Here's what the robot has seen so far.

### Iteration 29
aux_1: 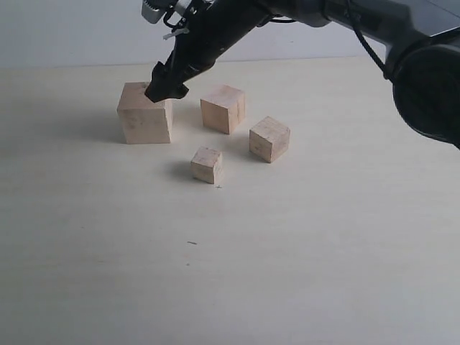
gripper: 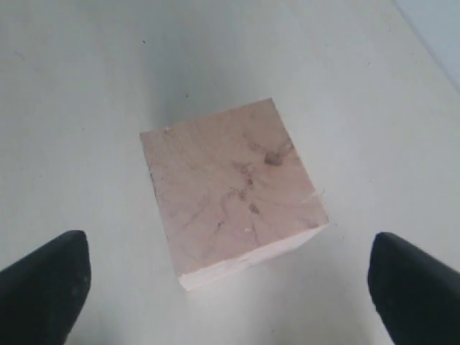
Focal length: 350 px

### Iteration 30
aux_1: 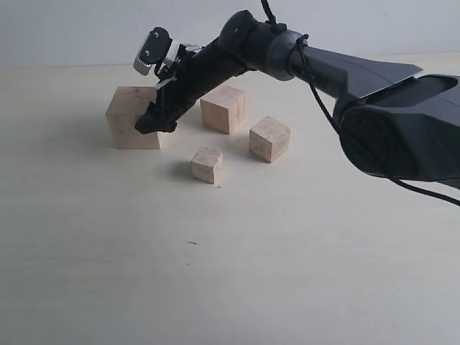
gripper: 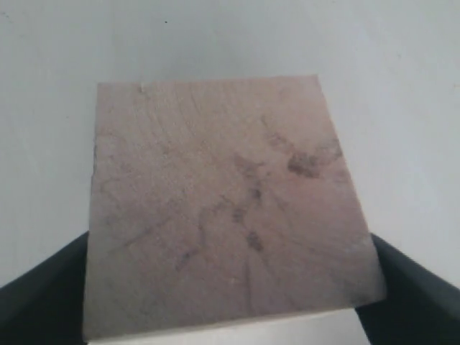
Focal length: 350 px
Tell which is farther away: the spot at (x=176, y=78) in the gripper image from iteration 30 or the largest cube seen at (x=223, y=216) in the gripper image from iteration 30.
spot at (x=176, y=78) in the gripper image from iteration 30
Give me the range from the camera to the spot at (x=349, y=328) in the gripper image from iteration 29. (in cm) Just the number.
23.6
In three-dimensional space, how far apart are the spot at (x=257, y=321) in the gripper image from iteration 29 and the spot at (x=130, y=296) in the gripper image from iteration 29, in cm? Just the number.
8.5
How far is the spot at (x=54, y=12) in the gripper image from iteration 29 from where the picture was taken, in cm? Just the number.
33.4
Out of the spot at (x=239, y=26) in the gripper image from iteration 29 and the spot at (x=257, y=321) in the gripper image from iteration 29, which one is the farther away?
spot at (x=239, y=26) in the gripper image from iteration 29
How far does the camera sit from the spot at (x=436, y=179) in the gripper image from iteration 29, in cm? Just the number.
28.4
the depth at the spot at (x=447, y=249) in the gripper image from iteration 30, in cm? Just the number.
19.4
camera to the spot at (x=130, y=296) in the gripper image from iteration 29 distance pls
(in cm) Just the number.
23.5
